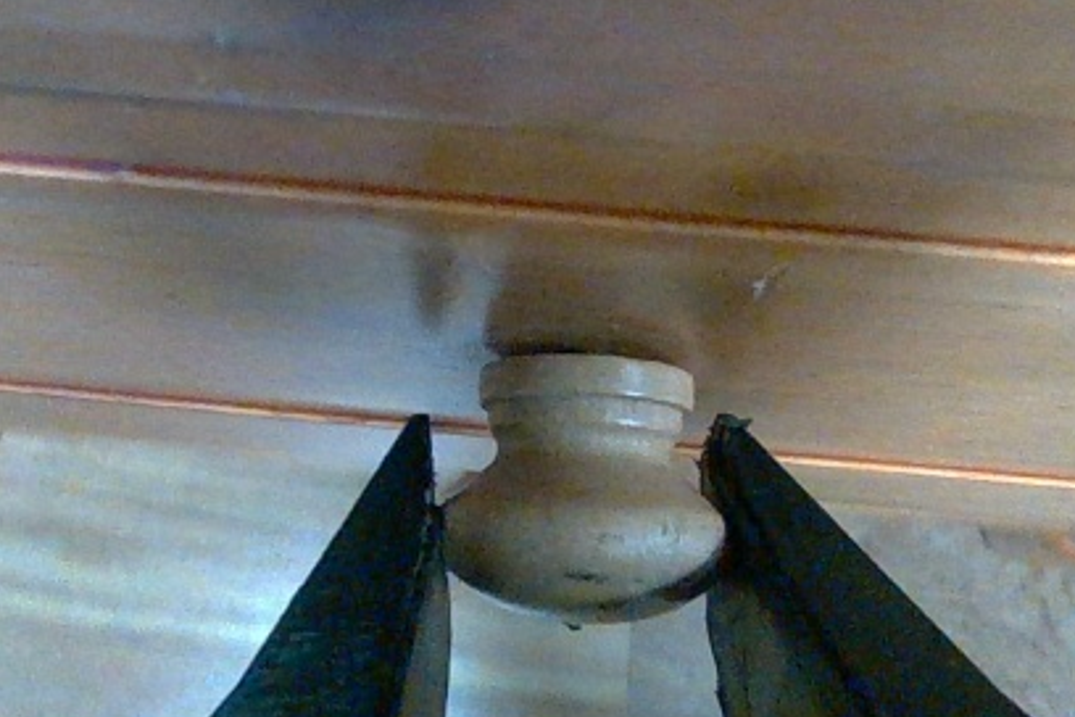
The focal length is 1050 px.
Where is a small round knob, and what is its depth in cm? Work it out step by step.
Pixel: (583, 525)
Opposite edges: (584, 357), (584, 620)
Apparent span = 620 - 357 = 263 px
Real span ≈ 2.1 cm
Distance from the camera = focal length · real span / apparent span = 1050 · 2.1 / 263 = 8.4 cm
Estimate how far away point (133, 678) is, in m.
0.374
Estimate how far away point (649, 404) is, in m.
0.084
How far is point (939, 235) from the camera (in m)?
0.065
